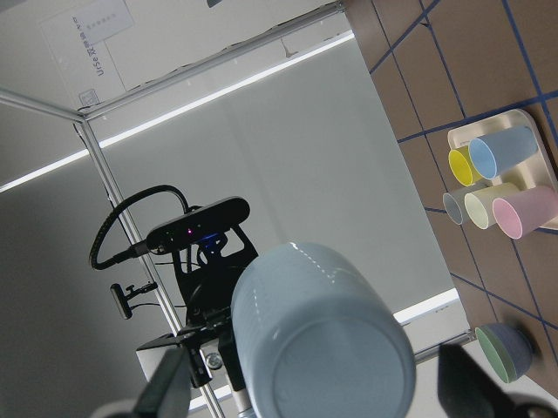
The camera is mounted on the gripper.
The pale blue cup at pixel column 499, row 151 measures 6.3 cm across.
By my estimate, the pale blue cup at pixel column 499, row 151 is 65.7 cm from the camera.
